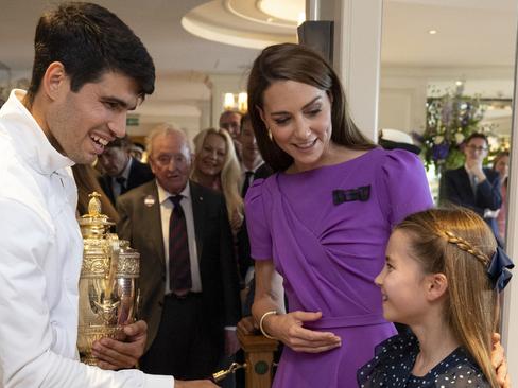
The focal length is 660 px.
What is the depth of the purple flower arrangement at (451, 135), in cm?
259.0
